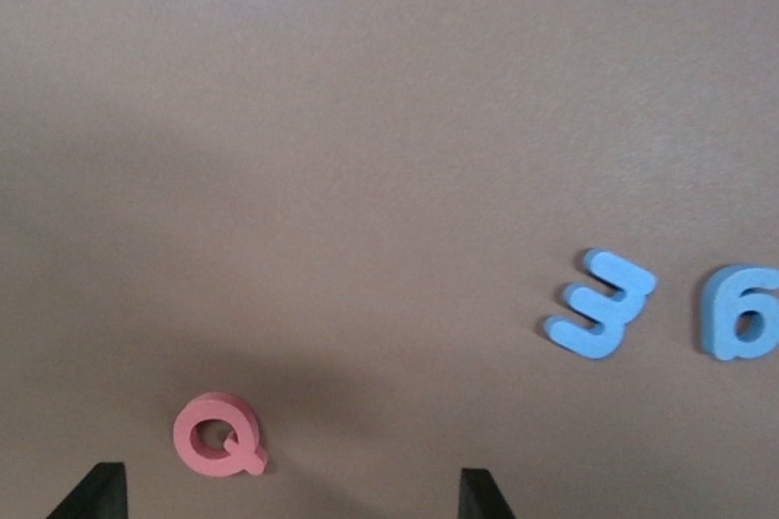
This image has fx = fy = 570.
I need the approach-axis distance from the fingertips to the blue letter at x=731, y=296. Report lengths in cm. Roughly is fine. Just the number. 4
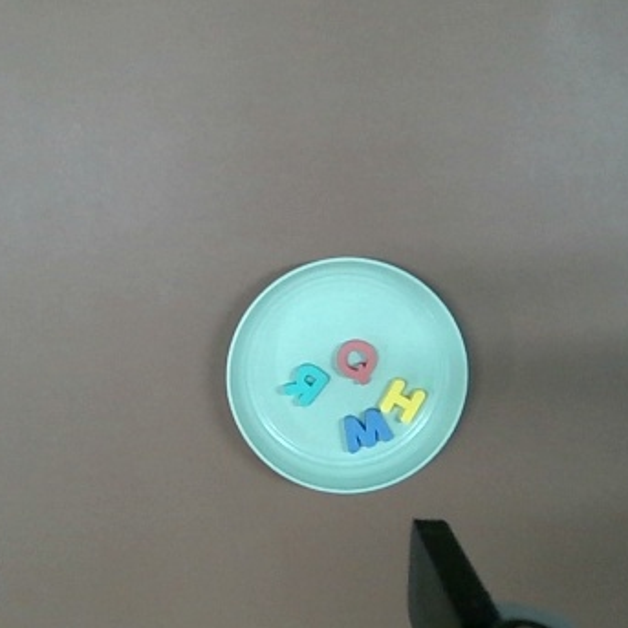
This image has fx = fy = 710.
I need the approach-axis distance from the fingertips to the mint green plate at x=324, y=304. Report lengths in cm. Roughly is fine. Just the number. 44
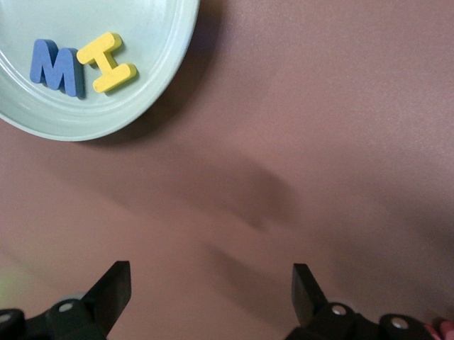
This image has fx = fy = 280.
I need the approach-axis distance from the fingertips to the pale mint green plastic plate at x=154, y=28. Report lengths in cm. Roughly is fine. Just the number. 2
